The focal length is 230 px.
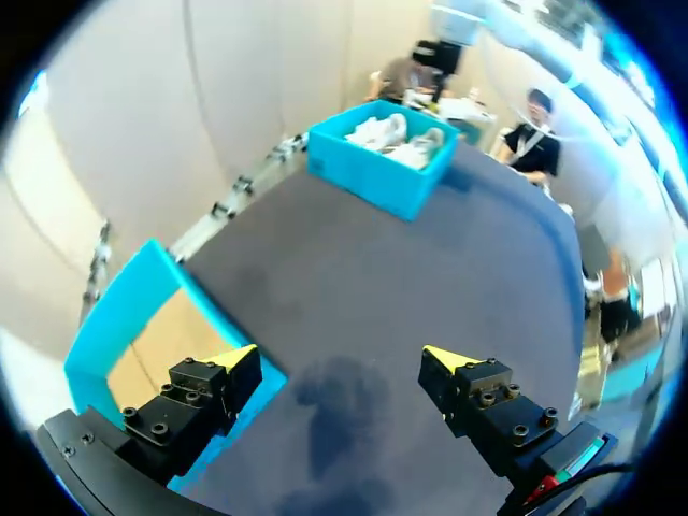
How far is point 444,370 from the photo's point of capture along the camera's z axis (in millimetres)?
84

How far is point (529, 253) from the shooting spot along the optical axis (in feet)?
1.587

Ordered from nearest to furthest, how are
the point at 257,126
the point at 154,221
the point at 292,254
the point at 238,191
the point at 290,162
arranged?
the point at 292,254
the point at 154,221
the point at 257,126
the point at 238,191
the point at 290,162

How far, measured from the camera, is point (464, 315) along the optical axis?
0.388 m

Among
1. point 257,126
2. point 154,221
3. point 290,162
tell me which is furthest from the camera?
point 290,162

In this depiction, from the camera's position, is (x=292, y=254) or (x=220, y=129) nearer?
(x=292, y=254)

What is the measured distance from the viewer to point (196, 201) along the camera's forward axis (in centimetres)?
128.5

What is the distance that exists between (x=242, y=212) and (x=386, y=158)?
352 millimetres

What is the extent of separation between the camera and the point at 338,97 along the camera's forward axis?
199.2 centimetres

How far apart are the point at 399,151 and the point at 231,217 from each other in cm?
134.3

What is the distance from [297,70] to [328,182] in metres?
1.691

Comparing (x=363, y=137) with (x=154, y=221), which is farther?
(x=154, y=221)

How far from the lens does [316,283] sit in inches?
16.28

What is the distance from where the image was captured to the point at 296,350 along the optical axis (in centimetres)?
34.6

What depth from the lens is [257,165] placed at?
169.8cm

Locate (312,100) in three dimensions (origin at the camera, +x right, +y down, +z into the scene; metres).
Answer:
(-0.287, -1.584, 1.788)

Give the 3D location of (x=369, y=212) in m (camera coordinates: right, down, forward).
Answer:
(0.063, -0.118, 0.515)

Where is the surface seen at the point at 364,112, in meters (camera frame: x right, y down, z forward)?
(0.075, -0.487, 0.615)

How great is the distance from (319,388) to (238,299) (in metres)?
0.215

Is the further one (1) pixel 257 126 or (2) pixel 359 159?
(1) pixel 257 126

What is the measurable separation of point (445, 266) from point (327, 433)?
39.0cm

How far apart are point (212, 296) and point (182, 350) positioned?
0.410 ft

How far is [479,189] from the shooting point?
608mm
